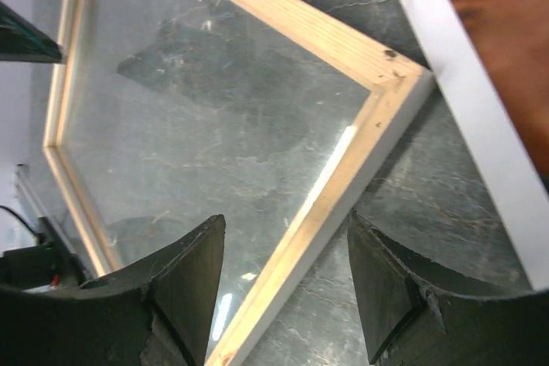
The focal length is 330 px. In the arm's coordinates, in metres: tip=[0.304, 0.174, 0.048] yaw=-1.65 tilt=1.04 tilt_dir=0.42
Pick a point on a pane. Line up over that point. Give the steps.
Pane: pixel (213, 110)
Spot straight below the gripper: (312, 216)
Gap right in the picture ≈ -0.105 m
Gap up in the picture ≈ 0.069 m
Picture right, in the arm's axes = (cos(yaw), sin(yaw)) = (cos(-1.65), sin(-1.65)) = (-0.079, -0.997)
Picture up, in the arm's axes = (-sin(yaw), cos(yaw)) = (0.997, -0.079)
Move = gap right × picture right + gap up × picture up = -0.105 × (-0.079, -0.997) + 0.069 × (0.997, -0.079) = (0.077, 0.099) m
New position = tip + move = (0.304, 0.174) + (0.077, 0.099) = (0.381, 0.273) m
Distance to move = √(0.077² + 0.099²) = 0.125 m
Lined up before the move (within 0.02 m)? 0.125 ≥ 0.02, so no
